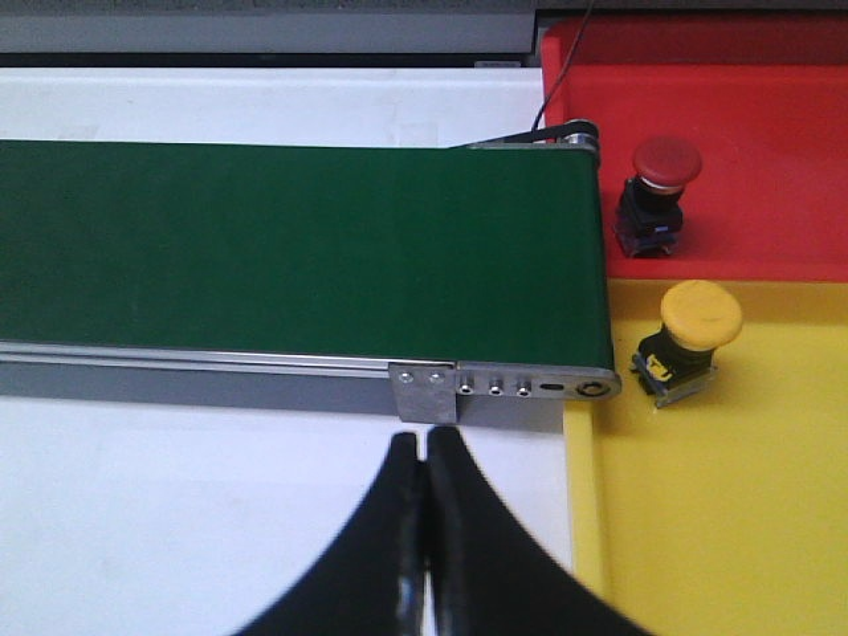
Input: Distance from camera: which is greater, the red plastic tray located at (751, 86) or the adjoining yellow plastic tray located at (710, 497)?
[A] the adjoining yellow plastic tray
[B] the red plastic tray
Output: [B] the red plastic tray
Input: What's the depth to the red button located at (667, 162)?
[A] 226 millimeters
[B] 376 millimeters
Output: [B] 376 millimeters
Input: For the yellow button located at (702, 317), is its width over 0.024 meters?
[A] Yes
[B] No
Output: [A] Yes
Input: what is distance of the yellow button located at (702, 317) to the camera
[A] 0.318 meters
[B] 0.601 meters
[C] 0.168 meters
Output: [A] 0.318 meters
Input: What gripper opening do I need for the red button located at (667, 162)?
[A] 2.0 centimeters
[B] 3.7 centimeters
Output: [B] 3.7 centimeters
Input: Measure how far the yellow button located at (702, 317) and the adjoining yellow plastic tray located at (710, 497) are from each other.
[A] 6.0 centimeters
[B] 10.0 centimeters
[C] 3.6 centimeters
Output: [B] 10.0 centimeters
